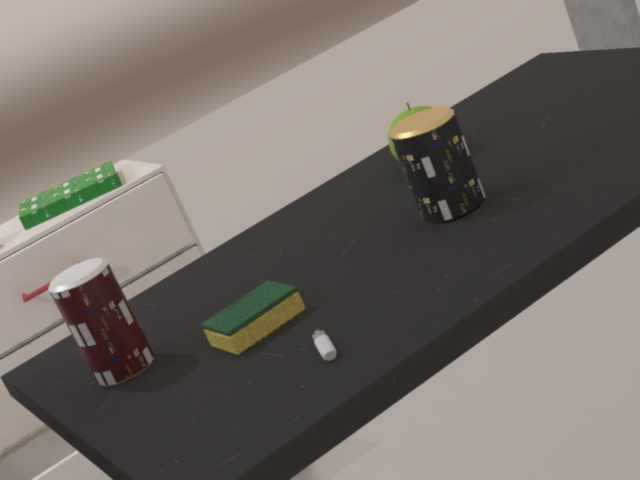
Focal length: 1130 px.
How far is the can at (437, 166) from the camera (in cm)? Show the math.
Physical span ≈ 12.3 cm
Opposite edges: (418, 113), (457, 219)
Apparent span = √((457 - 418)² + (219 - 113)²) = 113 px
Distance from the camera = focal length × physical span / apparent span = 1130 × 12.3 / 113 = 123.0 cm
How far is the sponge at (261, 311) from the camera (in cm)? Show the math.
Physical span ≈ 10.5 cm
Opposite edges: (211, 345), (296, 288)
Apparent span = √((296 - 211)² + (345 - 288)²) = 102 px
Distance from the camera = focal length × physical span / apparent span = 1130 × 10.5 / 102 = 116.3 cm
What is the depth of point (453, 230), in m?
1.192
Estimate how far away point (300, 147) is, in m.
4.700
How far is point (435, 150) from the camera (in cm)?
118.4
